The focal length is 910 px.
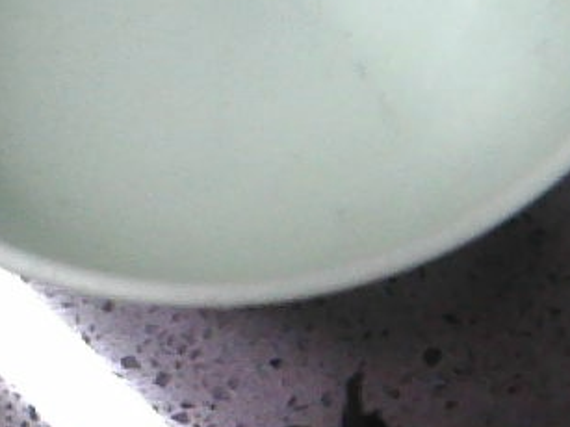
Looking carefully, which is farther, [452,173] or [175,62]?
[175,62]

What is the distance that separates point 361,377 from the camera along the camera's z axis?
0.527ft

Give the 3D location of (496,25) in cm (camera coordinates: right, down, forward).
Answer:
(3.7, -3.3, 16.0)

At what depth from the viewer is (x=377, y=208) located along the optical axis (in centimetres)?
14.8

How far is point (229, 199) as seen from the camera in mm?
157

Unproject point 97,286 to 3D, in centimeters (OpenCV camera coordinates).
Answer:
(-2.3, 0.9, 11.1)

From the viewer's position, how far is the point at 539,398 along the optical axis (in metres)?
0.16

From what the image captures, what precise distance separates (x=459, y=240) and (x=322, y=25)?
74mm

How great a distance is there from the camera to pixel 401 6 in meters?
0.17

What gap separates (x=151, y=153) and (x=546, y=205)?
73mm

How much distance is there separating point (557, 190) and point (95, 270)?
93 mm

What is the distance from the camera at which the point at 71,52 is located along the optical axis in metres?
0.17

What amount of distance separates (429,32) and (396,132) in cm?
2.1

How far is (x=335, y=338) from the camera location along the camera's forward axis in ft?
0.54

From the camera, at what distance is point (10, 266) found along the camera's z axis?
0.11 metres

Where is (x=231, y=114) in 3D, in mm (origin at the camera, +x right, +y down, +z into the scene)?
(-10, -18, 167)

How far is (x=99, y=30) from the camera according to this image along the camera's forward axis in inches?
6.71

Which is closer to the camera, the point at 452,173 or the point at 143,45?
the point at 452,173

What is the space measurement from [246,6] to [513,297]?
0.07m
